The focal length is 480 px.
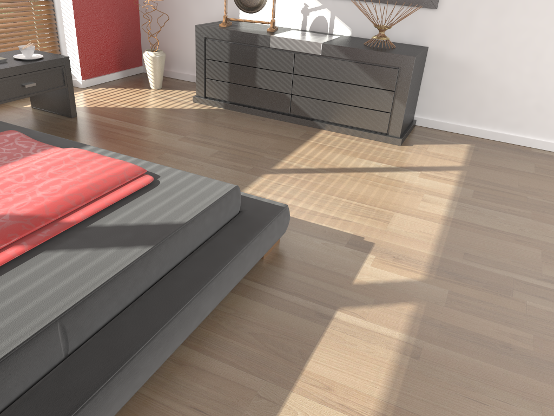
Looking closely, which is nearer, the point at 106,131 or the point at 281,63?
the point at 106,131

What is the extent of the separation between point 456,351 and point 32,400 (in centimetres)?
128

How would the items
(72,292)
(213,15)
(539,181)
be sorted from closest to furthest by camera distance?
(72,292) < (539,181) < (213,15)

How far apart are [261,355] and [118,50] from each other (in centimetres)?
374

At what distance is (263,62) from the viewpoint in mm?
3590

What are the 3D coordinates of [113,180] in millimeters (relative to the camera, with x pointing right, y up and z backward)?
(-611, 102, -1796)

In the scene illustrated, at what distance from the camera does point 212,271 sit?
1611 millimetres

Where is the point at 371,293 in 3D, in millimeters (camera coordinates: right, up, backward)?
(370, -332, -1868)

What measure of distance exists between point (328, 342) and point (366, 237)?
738 mm

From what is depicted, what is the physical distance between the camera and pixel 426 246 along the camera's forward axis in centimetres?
220

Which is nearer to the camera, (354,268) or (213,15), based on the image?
(354,268)

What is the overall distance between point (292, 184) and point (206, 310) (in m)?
1.25

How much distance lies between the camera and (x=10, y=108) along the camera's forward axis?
354cm

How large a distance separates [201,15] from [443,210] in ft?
9.52

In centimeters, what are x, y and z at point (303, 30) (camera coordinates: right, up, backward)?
(21, 143, -386)

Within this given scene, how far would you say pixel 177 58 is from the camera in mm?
4563

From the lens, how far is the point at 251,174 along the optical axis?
2.79 m

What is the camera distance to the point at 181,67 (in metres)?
4.59

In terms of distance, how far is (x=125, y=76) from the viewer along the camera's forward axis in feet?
15.0

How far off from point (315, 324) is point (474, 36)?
2.70 metres

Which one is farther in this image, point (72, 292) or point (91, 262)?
point (91, 262)

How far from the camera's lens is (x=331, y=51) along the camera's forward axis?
3.34 metres

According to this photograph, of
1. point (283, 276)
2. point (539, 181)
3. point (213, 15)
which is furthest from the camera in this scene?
point (213, 15)
